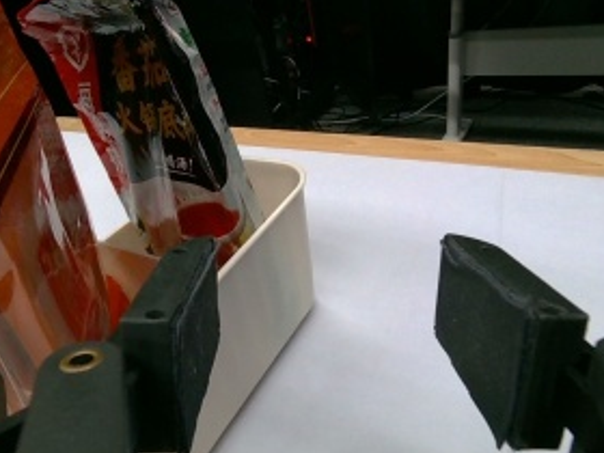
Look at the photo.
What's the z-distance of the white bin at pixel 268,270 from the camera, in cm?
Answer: About 22.7 centimeters
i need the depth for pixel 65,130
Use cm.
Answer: About 67.1 centimeters
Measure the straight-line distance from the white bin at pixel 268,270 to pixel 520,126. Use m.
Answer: About 1.824 meters
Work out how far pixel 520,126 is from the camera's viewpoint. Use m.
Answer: About 1.796 meters
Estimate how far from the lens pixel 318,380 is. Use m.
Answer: About 0.253 meters
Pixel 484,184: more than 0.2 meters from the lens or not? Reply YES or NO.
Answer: YES
